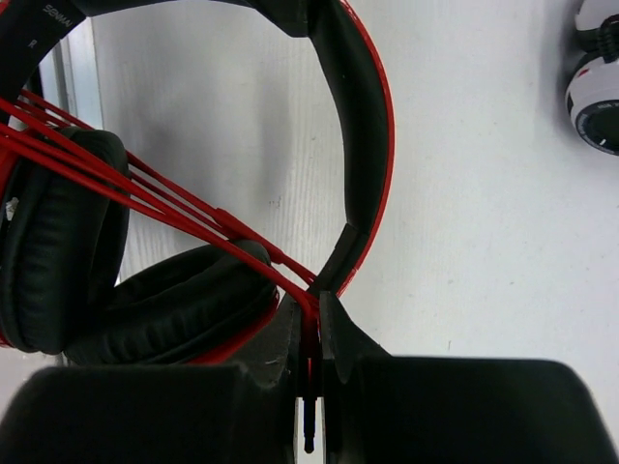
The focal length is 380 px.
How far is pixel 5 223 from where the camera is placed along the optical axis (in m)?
0.124

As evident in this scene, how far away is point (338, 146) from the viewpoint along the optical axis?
0.939 feet

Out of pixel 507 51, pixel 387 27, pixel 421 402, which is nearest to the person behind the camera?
pixel 421 402

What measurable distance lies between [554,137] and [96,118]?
359mm

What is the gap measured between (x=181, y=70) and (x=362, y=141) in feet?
0.558

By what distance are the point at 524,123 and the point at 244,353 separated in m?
0.322

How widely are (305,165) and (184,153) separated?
0.086 m

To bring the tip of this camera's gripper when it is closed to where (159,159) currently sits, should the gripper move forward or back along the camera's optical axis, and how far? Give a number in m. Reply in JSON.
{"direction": "forward", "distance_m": 0.113}

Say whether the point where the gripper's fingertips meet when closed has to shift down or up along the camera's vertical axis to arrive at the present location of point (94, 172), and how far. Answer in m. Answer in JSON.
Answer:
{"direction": "up", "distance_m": 0.044}

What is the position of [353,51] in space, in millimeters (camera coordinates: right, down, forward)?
(14, -66, 135)

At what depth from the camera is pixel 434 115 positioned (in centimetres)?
29.7

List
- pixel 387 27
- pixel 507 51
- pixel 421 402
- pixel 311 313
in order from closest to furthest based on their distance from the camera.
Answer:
1. pixel 421 402
2. pixel 311 313
3. pixel 387 27
4. pixel 507 51

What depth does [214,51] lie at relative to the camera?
0.833 feet

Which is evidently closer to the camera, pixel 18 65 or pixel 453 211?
pixel 18 65

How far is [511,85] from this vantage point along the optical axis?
0.305 meters

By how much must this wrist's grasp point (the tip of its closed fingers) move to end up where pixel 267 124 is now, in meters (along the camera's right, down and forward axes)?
(-0.032, -0.102, 0.123)

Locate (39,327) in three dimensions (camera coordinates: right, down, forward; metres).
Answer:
(-0.095, 0.032, 0.130)

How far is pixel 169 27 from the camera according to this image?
0.805 ft

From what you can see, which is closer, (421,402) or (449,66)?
(421,402)

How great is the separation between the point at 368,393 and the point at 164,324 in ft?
0.374

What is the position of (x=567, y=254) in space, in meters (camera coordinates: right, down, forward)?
(0.239, 0.019, 0.355)

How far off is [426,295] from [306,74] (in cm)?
20.6

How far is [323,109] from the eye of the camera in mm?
278

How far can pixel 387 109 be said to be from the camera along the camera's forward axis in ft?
0.457

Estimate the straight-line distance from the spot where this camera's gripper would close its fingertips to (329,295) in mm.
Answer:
16

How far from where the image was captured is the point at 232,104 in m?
0.264

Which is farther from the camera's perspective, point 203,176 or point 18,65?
point 203,176
